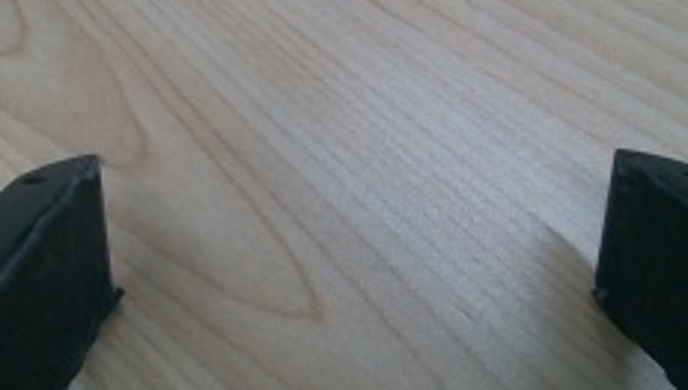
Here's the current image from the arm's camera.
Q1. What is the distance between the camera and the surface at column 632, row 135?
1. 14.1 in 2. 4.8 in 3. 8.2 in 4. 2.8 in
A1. 2.

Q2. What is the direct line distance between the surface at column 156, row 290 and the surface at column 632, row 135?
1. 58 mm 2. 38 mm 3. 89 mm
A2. 3.

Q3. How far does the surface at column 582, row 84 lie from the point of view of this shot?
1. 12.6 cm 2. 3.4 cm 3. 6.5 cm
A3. 1.

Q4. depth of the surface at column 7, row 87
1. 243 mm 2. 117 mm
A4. 2.

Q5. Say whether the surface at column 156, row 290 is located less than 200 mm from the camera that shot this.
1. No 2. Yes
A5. 2.

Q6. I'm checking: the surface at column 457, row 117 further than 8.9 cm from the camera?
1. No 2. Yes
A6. 2.

